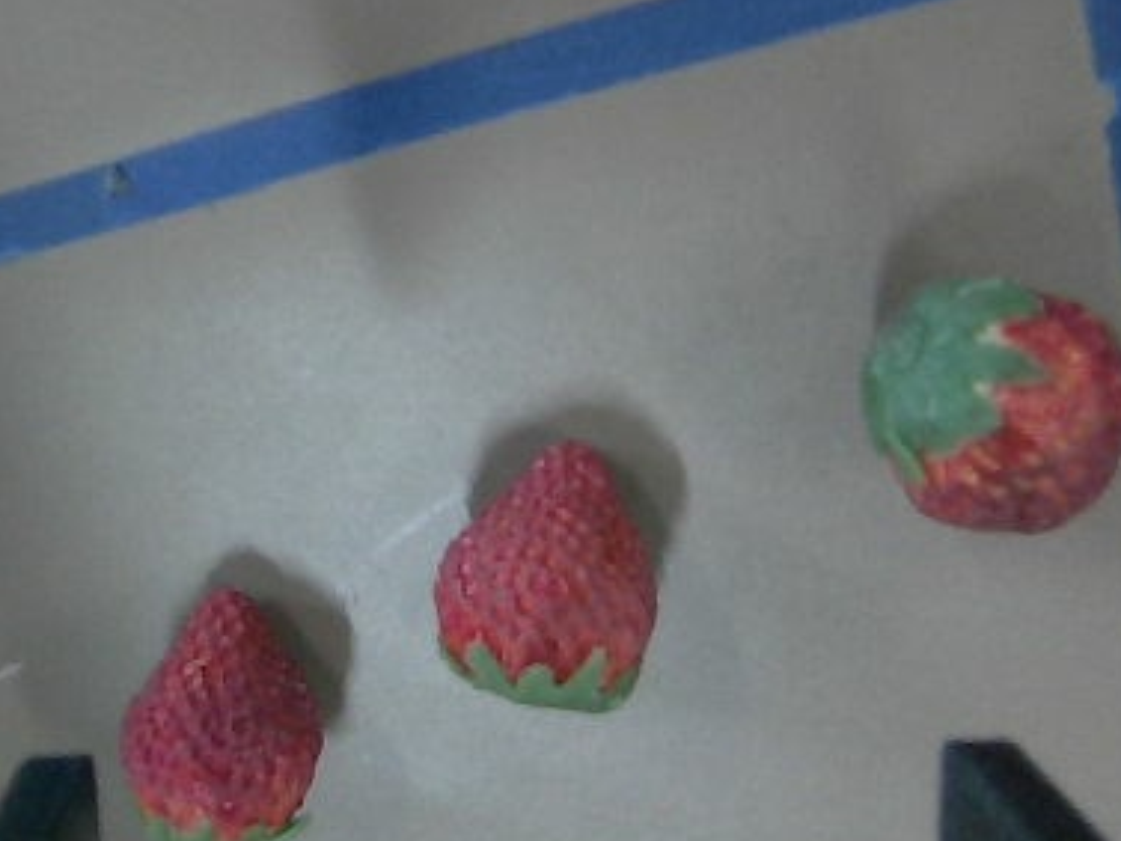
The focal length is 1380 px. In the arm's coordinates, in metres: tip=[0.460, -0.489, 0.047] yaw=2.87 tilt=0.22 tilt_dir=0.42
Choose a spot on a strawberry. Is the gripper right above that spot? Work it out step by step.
Strawberry: pixel (1000, 384)
Where the gripper would land: (529, 675)
Gap right in the picture: about 0.056 m
Gap up in the picture: about 0.042 m
Picture right, in the arm's axes = (cos(yaw), sin(yaw)) = (cos(2.87), sin(2.87)) = (-0.963, 0.268)
Picture up, in the arm's axes = (-sin(yaw), cos(yaw)) = (-0.268, -0.963)
Move = gap right * picture right + gap up * picture up = 0.056 * (-0.963, 0.268) + 0.042 * (-0.268, -0.963) = (-0.065, -0.025) m
Target = tip + move = (0.460, -0.489) + (-0.065, -0.025) = (0.395, -0.514) m
Distance to move = sqrt((-0.065)^2 + (-0.025)^2) = 0.070 m
Lined up (within 0.02 m)? 0.070 >= 0.02, so no
